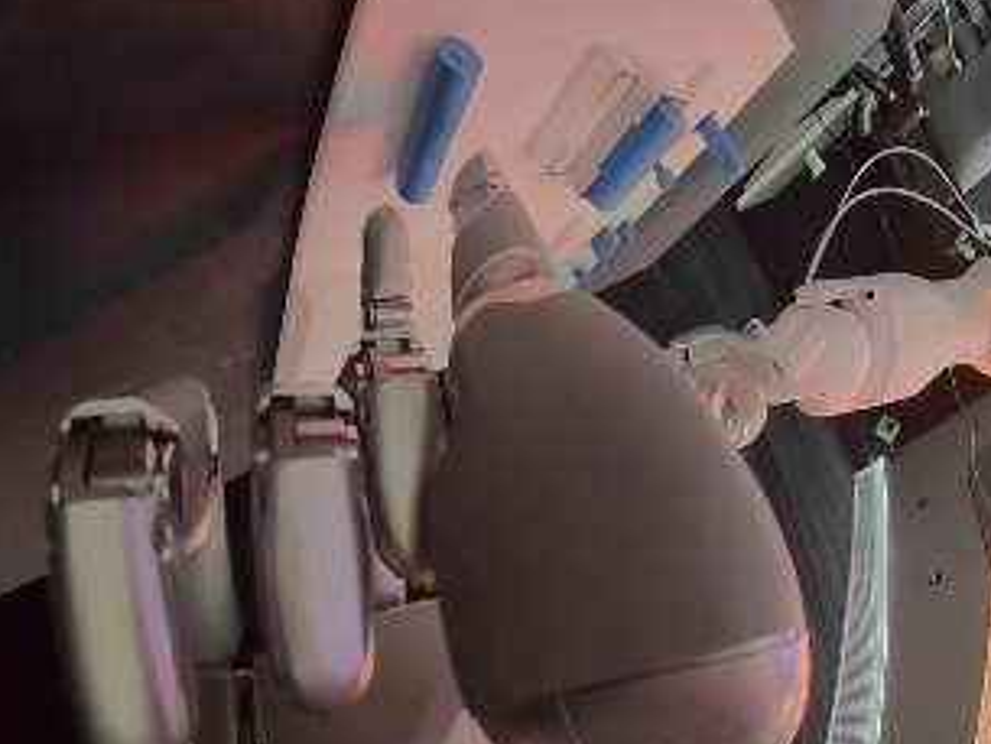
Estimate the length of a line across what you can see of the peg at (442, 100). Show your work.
Real size ≈ 4.9 cm
Opposite edges: (405, 200), (464, 42)
Size in pixels = sqrt((464 - 405)^2 + (200 - 42)^2) = 169 px
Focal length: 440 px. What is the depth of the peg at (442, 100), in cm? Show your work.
Depth = focal length * real size / size in pixels = 440 * 4.9 / 169 = 12.8 cm
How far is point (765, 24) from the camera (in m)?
0.224
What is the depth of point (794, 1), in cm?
22.4
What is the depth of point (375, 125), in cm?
13.1
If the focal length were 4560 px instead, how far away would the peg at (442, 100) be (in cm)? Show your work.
Depth = focal length * real size / size in pixels = 4560 * 4.9 / 169 = 132.2 cm
